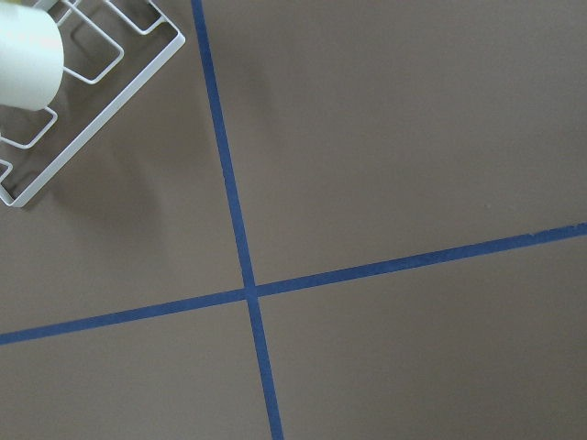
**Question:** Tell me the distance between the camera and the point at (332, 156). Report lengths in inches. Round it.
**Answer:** 14 inches.

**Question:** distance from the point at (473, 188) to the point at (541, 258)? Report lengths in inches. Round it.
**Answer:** Straight line: 3 inches.

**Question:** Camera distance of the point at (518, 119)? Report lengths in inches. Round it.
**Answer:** Approximately 14 inches.

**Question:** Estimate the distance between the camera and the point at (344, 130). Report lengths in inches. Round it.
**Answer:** Looks like 14 inches.

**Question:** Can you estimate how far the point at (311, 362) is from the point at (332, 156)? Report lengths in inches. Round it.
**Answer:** About 7 inches apart.

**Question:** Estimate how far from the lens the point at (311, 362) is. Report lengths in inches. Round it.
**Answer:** Its depth is about 14 inches.

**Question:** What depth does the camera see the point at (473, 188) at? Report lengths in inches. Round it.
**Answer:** I'd say 14 inches.

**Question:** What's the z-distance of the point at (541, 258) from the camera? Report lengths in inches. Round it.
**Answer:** The depth is 13 inches.

